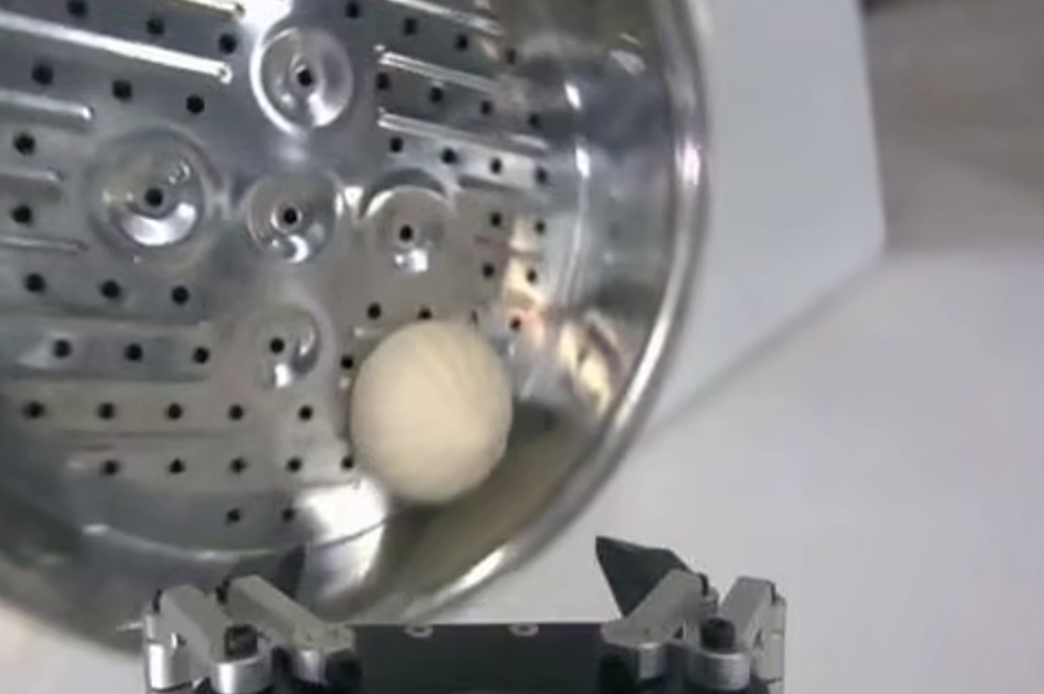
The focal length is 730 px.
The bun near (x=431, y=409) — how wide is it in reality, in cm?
That'd be about 6.8 centimetres.
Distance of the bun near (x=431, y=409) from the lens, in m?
It's roughly 0.285 metres from the lens.
